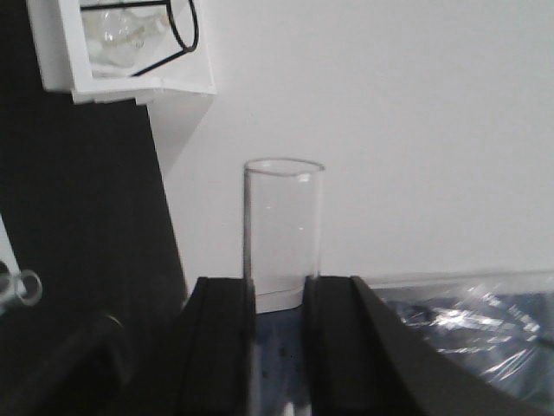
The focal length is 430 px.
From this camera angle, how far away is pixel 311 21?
0.578 m

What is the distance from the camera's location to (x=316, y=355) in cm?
8.9

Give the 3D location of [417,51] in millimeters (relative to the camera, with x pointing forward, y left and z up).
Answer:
(570, -187, 188)

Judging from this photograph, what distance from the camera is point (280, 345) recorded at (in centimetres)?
10.3

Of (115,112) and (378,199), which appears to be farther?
(378,199)

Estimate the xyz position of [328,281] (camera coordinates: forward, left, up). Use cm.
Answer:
(10.6, -1.3, -2.2)

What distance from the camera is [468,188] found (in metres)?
0.600

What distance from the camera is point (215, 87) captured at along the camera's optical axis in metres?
0.615

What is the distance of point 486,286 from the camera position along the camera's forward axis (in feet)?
1.963

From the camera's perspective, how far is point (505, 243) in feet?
1.997

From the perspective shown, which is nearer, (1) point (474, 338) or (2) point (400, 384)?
(2) point (400, 384)

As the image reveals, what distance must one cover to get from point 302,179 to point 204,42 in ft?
1.787

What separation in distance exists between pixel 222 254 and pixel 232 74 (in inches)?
10.60

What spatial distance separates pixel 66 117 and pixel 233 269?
33.3 cm

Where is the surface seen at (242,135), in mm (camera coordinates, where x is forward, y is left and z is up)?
(622, 49, 85)

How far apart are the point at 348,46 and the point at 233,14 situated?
0.536 feet

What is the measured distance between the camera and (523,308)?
59.7cm

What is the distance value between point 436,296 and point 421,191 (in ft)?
0.480

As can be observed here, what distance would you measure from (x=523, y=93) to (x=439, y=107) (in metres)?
0.104

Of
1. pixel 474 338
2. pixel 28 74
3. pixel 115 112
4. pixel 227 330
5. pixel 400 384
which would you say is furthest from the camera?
pixel 474 338

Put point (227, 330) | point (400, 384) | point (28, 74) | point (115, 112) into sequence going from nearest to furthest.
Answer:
point (400, 384) < point (227, 330) < point (28, 74) < point (115, 112)

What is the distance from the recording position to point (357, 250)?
63.8 centimetres

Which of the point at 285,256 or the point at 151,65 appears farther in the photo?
the point at 151,65
